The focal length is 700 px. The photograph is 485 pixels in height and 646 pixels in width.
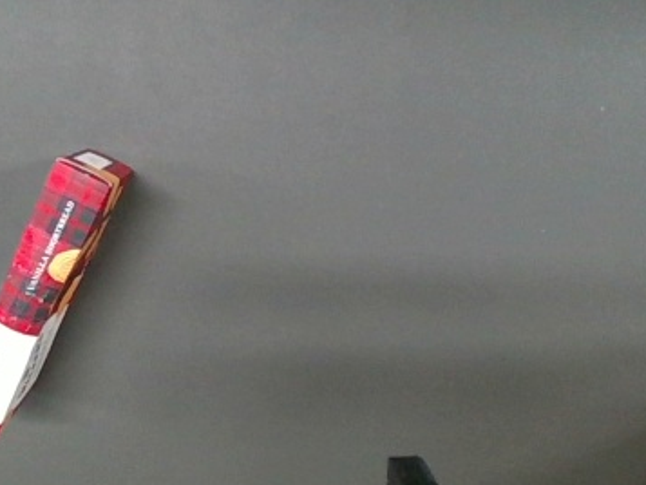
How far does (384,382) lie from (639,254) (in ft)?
0.766

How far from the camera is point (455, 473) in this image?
639 millimetres

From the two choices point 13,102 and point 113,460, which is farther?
point 113,460

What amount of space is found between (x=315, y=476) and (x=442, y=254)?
0.220m

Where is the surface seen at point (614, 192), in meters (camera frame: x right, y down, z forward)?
(0.232, -0.040, 0.600)

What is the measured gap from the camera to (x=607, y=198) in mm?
600

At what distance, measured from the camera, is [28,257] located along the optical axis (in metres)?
0.462

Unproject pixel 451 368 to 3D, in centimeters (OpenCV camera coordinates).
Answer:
(10.6, 10.5, 60.8)

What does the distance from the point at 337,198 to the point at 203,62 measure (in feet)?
0.490

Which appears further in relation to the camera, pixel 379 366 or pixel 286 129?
pixel 379 366

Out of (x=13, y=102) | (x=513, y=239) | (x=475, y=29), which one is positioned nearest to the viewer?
(x=13, y=102)

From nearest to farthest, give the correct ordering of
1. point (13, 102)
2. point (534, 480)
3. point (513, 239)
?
point (13, 102) → point (513, 239) → point (534, 480)

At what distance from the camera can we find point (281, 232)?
56.5cm

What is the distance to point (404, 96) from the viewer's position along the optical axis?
21.99 inches

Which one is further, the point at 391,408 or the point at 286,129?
the point at 391,408

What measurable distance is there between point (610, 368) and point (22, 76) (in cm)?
53.6

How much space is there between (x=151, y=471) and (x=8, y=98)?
330 millimetres

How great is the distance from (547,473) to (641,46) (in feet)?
1.190

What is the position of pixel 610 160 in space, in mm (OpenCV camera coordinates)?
(227, -66, 594)

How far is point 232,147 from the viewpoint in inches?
21.54

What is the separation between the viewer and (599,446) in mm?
639

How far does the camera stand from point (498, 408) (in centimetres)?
62.1

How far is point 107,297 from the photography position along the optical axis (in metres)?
0.556
